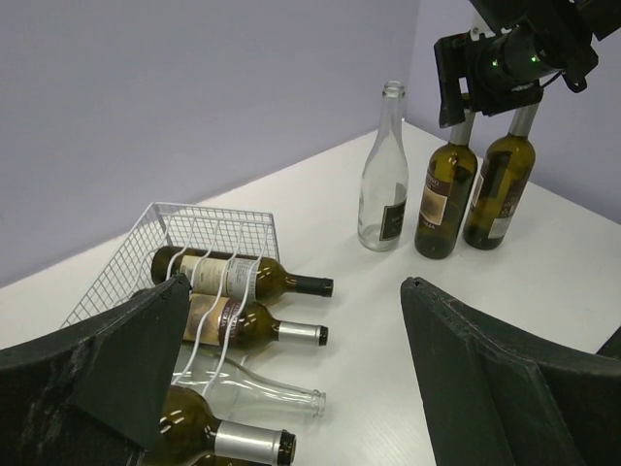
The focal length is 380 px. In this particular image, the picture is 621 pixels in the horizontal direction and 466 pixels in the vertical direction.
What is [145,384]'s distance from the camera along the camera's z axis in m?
0.110

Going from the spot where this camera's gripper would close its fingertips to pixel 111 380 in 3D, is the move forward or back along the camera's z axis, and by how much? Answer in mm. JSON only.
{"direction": "back", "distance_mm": 58}

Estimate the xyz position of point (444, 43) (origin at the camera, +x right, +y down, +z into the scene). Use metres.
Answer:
(0.153, -0.226, 0.437)

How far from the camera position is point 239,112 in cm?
79.5

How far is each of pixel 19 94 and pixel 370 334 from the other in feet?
2.107

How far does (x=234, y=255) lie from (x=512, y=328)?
521 mm

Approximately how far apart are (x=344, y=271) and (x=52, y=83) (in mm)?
557

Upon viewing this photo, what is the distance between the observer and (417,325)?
13.1cm

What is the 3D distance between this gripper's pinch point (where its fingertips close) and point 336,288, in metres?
0.512

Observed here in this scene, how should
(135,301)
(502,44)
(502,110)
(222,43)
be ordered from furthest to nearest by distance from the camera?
1. (222,43)
2. (502,110)
3. (502,44)
4. (135,301)

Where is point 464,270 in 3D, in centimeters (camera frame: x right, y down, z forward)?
(26.9, 5.8, 67.4)

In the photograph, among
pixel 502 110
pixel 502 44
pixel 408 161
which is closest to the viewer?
pixel 502 44

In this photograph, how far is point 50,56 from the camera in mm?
562

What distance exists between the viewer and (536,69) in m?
0.356

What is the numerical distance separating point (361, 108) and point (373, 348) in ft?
2.182

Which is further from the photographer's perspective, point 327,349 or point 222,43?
point 222,43

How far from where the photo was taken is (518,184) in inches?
23.72

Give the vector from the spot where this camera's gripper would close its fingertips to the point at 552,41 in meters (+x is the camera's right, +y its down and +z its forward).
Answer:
(0.220, -0.194, 0.186)

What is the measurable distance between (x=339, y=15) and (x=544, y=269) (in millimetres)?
657

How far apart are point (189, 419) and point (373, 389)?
10.67 inches

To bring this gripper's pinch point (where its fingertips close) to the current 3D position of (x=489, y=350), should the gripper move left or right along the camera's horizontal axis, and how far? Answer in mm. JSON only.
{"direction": "right", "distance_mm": 43}

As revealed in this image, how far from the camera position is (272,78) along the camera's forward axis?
0.798m

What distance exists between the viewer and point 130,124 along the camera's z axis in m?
0.681

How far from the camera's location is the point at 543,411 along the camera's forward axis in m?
0.061

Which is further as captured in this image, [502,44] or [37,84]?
[37,84]

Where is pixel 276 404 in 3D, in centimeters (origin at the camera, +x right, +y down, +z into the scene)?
(-4.6, 20.7, 47.1)

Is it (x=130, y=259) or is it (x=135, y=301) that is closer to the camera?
(x=135, y=301)
